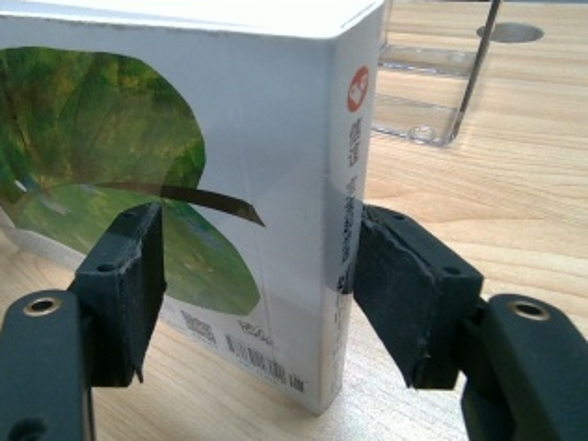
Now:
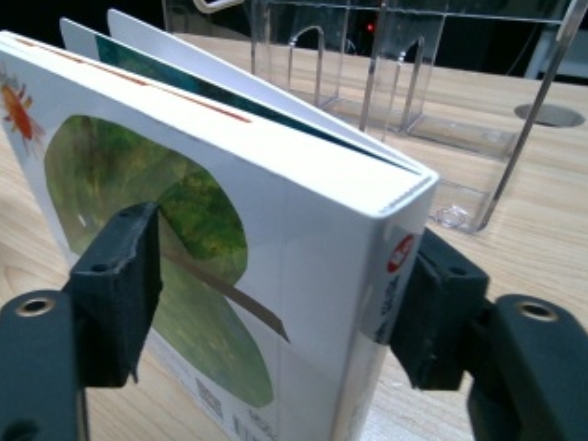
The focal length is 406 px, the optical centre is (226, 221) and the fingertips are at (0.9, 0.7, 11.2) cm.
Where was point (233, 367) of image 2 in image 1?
[214, 281]
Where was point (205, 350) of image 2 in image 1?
[183, 275]
